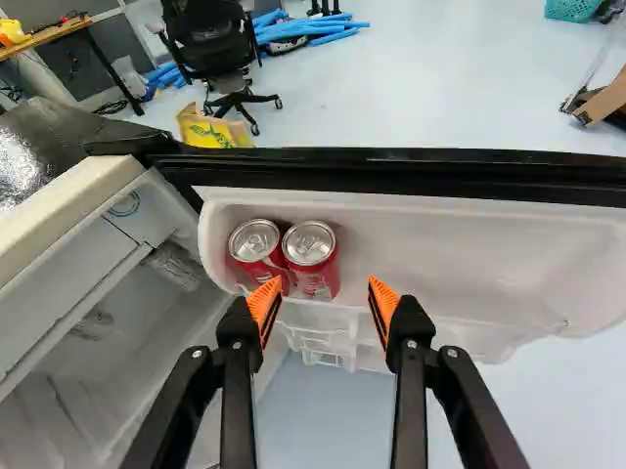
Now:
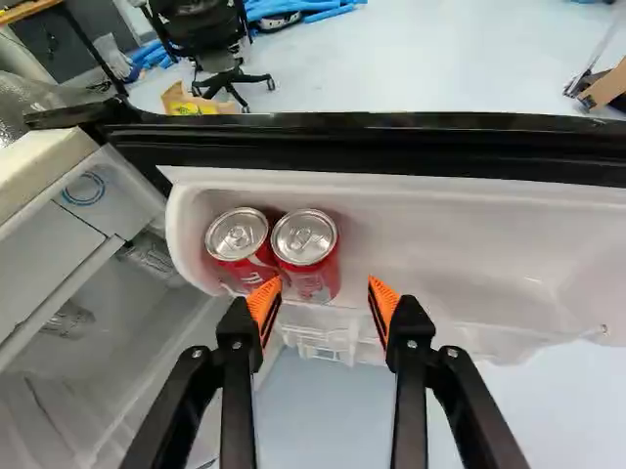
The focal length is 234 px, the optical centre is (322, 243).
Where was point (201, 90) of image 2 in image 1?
[213, 109]
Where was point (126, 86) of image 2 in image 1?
[142, 105]
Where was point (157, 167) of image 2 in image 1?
[192, 187]
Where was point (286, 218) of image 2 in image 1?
[294, 228]
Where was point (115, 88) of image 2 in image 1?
[132, 107]
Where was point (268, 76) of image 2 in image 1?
[276, 96]
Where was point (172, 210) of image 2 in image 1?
[204, 221]
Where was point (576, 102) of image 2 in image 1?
[572, 118]
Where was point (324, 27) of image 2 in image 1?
[328, 50]
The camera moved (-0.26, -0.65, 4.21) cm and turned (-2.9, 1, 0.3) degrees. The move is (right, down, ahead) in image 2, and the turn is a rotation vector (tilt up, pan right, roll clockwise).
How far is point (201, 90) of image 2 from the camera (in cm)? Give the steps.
Same point in image 1: (213, 109)
Lens distortion: small
Corrected for the turn = (213, 109) rotated by (2.9, -1, -0.3) degrees = (204, 92)
Parallax in x = 204 − 201 = 3 px, too small to triangulate
Depth by eye ≈ 175.5 cm
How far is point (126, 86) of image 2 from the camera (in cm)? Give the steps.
Same point in image 1: (142, 105)
Lens distortion: small
Corrected for the turn = (142, 105) rotated by (2.9, -1, -0.3) degrees = (129, 87)
Parallax in x = 129 − 126 = 3 px, too small to triangulate
Depth by eye ≈ 204.3 cm
